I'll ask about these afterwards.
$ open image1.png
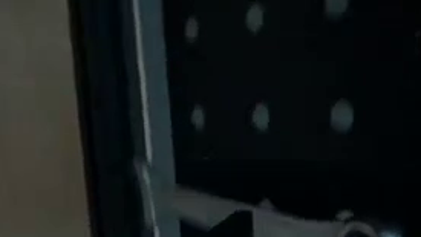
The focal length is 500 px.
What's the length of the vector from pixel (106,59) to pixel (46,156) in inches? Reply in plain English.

Roughly 2.1 inches in a straight line.

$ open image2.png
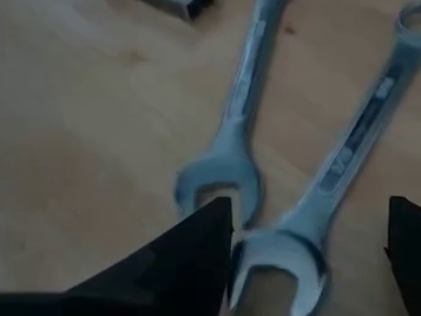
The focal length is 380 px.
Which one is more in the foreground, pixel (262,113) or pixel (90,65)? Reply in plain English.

Closer: pixel (262,113)

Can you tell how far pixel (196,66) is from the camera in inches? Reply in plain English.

It's 6.6 inches away.

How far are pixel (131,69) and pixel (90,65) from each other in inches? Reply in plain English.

Roughly 0.8 inches.

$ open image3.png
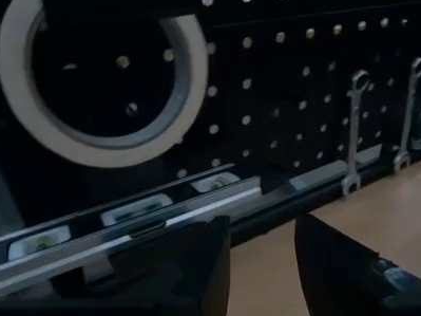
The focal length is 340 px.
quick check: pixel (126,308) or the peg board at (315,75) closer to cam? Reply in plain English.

Pixel (126,308) sits closer.

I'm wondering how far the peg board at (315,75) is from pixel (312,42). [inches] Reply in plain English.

Looks like 1.2 inches.

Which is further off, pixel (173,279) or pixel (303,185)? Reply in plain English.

Pixel (303,185) lies farther out.

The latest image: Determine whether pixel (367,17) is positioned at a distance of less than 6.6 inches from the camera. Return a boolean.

false

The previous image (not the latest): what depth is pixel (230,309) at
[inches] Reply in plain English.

About 4.4 inches.

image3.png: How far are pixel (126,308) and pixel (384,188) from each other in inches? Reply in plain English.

Close to 16.9 inches.

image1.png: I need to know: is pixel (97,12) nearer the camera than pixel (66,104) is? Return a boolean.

true

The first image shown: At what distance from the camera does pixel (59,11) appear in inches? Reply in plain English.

Roughly 8.1 inches.

